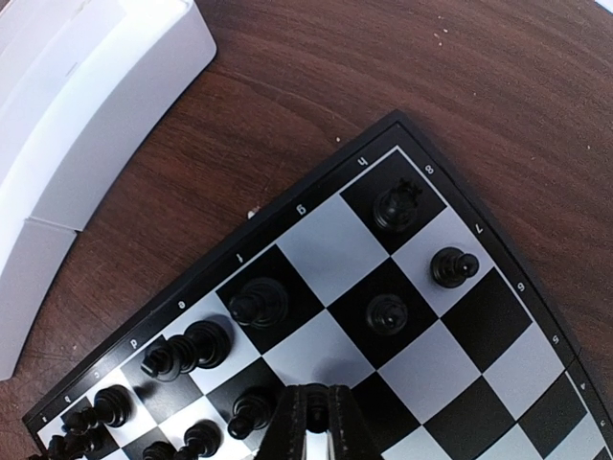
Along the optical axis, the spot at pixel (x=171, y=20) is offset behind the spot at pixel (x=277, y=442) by 6.1 centimetres.
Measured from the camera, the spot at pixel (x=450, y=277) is 11.1 centimetres away.
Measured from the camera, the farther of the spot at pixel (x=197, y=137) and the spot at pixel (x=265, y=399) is the spot at pixel (x=197, y=137).
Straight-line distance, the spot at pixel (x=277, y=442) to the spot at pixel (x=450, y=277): 8.2 centimetres.
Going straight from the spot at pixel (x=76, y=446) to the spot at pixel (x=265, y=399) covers 10.4 centimetres.
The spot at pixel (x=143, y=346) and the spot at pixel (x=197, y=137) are 10.5 centimetres apart.
